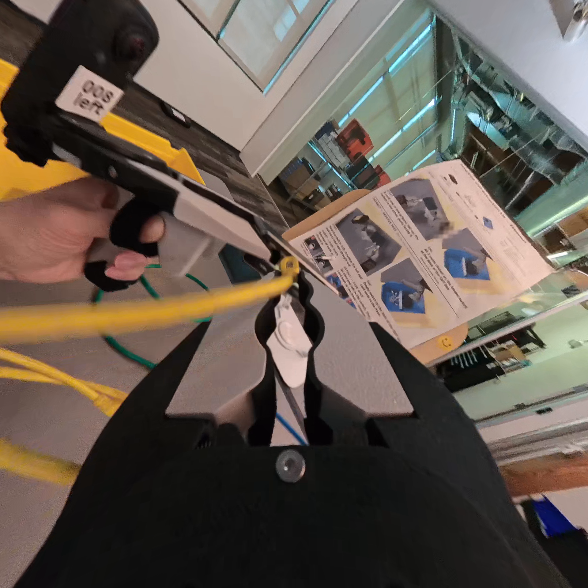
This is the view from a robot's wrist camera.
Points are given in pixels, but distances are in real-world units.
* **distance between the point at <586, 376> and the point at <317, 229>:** 4.45 metres
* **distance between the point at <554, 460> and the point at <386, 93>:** 4.91 metres
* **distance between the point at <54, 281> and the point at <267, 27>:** 3.43 metres
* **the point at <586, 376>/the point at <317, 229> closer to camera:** the point at <317, 229>
